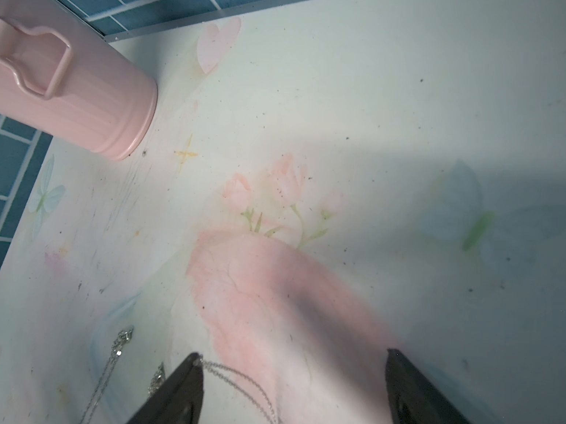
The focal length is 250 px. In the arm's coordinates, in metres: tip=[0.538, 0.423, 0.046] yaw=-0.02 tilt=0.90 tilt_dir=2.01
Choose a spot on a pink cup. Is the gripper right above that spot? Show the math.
Pink cup: pixel (19, 56)
Where the gripper would land: (315, 351)
Error right in the picture ≈ -0.161 m
Error up in the picture ≈ 0.160 m
Picture right, in the arm's axes = (cos(yaw), sin(yaw)) = (cos(-0.02), sin(-0.02)) = (1.000, -0.020)
Picture up, in the arm's axes = (-sin(yaw), cos(yaw)) = (0.020, 1.000)
Move = error right × picture right + error up × picture up = -0.161 × (1.000, -0.020) + 0.160 × (0.020, 1.000) = (-0.158, 0.163) m
New position = tip + move = (0.538, 0.423) + (-0.158, 0.163) = (0.380, 0.586) m
Distance to move = √((-0.158)² + 0.163²) = 0.227 m
Lined up (within 0.02 m)? 0.227 ≥ 0.02, so no
